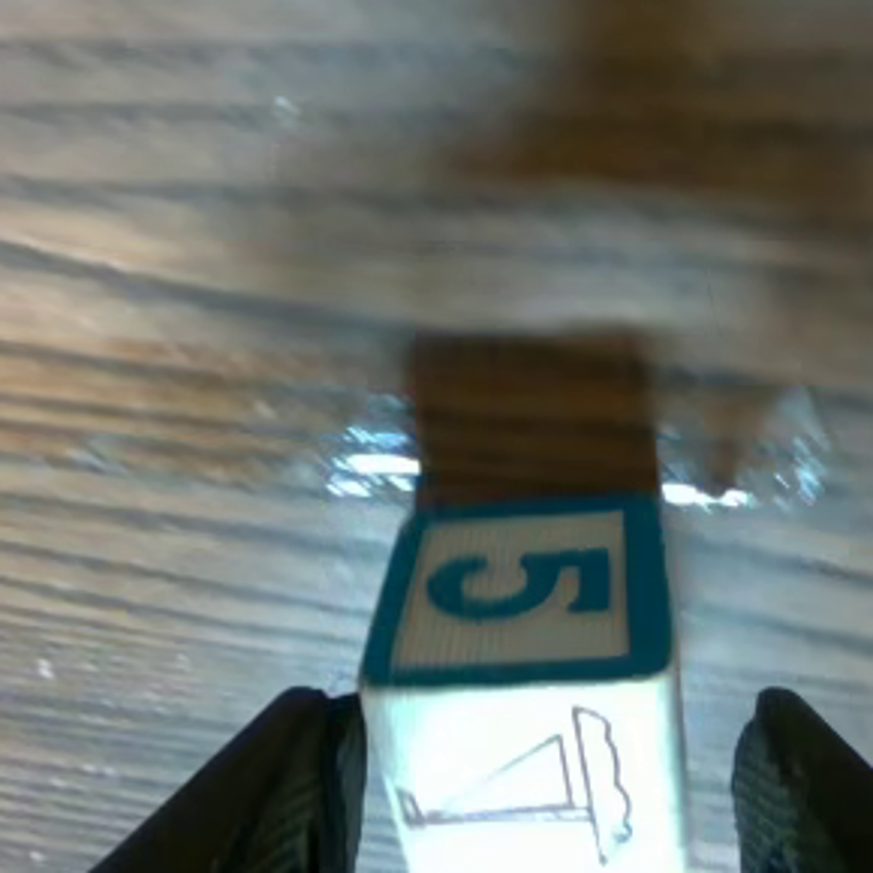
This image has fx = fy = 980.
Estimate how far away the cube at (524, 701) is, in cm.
8.8
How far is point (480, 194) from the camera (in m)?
0.098
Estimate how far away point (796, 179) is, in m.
0.094
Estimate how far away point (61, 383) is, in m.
0.113
